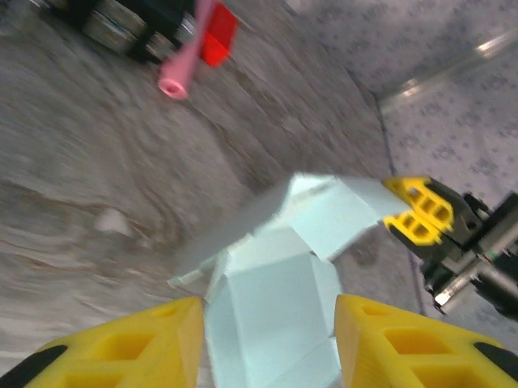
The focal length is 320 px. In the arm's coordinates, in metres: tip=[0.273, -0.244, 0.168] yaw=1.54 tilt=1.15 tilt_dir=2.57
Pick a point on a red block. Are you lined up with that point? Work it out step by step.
Red block: at (220, 32)
Where the gripper would land if lowered straight down: (72, 330)
Gap right in the picture ≈ 0.059 m
Gap up in the picture ≈ 0.285 m
Picture right, in the arm's axes = (cos(yaw), sin(yaw)) = (cos(1.54), sin(1.54)) = (0.031, 1.000)
Picture up, in the arm's axes = (-sin(yaw), cos(yaw)) = (-1.000, 0.031)
Move = gap right × picture right + gap up × picture up = 0.059 × (0.031, 1.000) + 0.285 × (-1.000, 0.031) = (-0.283, 0.068) m
New position = tip + move = (0.273, -0.244) + (-0.283, 0.068) = (-0.010, -0.176) m
Length of the move = √((-0.283)² + 0.068²) = 0.291 m
Lined up (within 0.02 m)? 0.291 ≥ 0.02, so no
